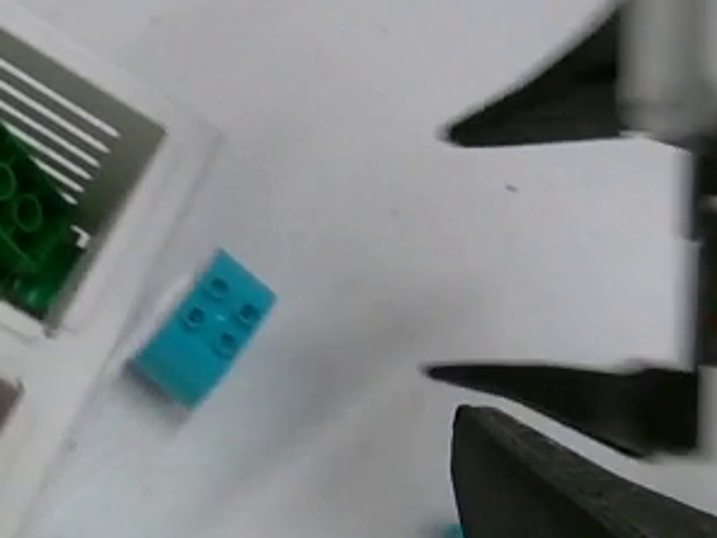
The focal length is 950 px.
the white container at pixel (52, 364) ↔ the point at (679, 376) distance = 6.3 inches.
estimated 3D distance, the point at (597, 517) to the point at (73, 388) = 7.2 inches.
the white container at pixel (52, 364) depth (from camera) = 9.9 inches.
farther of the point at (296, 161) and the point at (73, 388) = The point at (296, 161).
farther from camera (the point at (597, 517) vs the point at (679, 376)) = The point at (679, 376).
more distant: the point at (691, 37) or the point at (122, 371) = The point at (122, 371).
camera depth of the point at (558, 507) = 4.3 inches.
